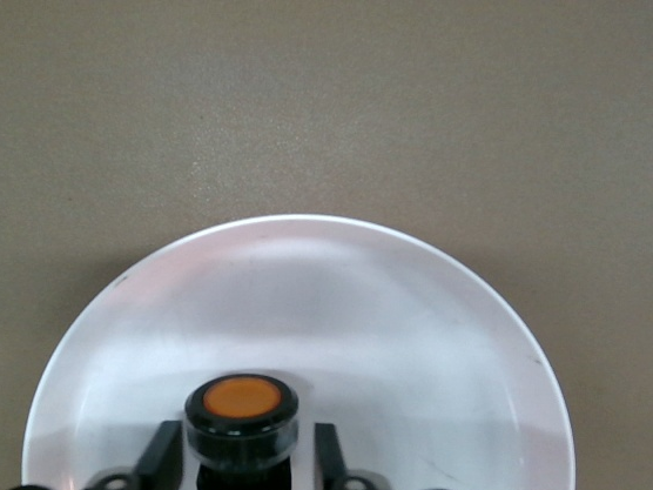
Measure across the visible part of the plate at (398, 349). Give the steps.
True size: about 16.4 cm
Edge pixels: (74, 323), (573, 456)
Size in the image = sqrt((573 - 74)^2 + (456 - 323)^2) = 516 px
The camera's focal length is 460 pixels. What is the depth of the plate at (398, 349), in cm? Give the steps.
Depth = focal length * true size / size in the image = 460 * 16.4 / 516 = 14.6 cm
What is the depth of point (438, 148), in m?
0.155
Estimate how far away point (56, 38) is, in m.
0.152
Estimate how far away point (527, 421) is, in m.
0.152
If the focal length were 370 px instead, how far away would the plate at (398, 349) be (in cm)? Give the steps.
Depth = focal length * true size / size in the image = 370 * 16.4 / 516 = 11.8 cm
